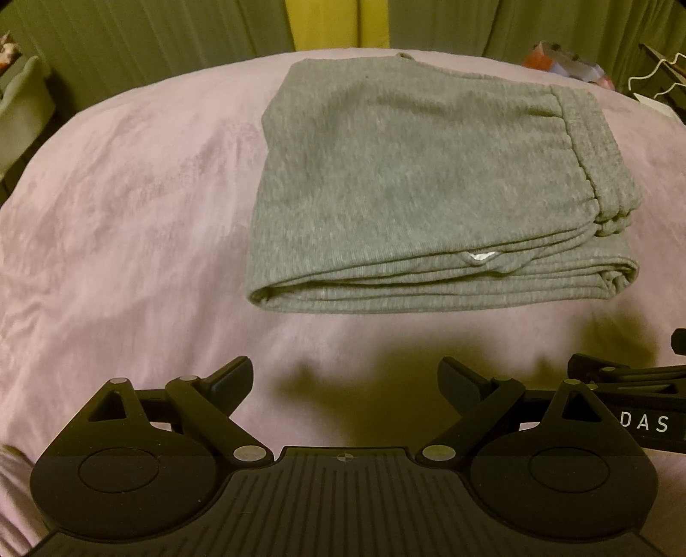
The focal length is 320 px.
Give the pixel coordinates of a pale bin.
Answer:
[21,112]

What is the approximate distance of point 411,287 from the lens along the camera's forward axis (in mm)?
226

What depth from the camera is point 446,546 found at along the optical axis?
0.127 feet

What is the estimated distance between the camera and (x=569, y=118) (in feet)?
0.67

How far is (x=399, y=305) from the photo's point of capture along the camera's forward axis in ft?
0.76

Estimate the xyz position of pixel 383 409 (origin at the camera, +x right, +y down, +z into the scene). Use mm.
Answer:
(24, 83, 209)

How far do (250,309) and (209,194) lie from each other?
0.411 ft

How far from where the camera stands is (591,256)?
199 mm

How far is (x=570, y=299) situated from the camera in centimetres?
22.7

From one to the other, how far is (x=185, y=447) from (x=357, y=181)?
20.7 cm

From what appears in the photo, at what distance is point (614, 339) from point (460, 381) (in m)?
0.21

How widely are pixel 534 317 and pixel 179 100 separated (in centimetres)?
50.4

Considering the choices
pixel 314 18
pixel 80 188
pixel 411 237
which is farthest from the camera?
pixel 314 18

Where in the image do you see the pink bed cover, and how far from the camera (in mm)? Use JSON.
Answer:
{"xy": [128, 214], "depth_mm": 286}

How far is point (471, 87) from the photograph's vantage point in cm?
23.7

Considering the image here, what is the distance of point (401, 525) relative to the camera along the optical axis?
4.4 cm

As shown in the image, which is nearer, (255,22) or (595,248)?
(595,248)

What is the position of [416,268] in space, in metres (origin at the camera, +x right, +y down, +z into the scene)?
(0.041, -0.012, 0.197)

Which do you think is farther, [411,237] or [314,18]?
[314,18]

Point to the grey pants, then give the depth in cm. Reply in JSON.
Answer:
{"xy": [420, 184], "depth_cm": 22.0}
